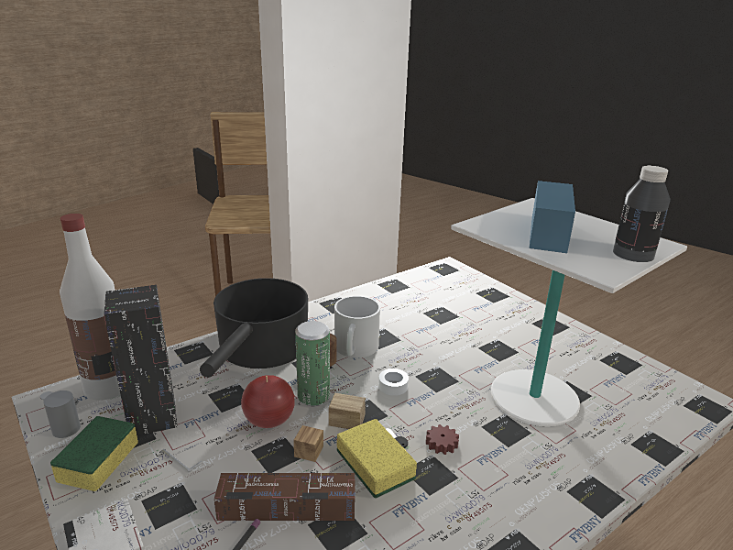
measured depth of the pot at pixel (260,337) = 99 centimeters
farthest of the spot at (380,105) and the bottle at pixel (87,312) = the spot at (380,105)
distance between the bottle at pixel (87,312) and the pot at pixel (260,337) = 27 centimeters
the cube at pixel (308,443) to the spot at (450,281) straight line = 64 centimeters
farthest of the spot at (450,281) and the cube at pixel (308,443) = the spot at (450,281)
closer: the spot at (356,321) or the spot at (6,547) = the spot at (356,321)
estimated depth of the spot at (364,380) = 99 centimeters
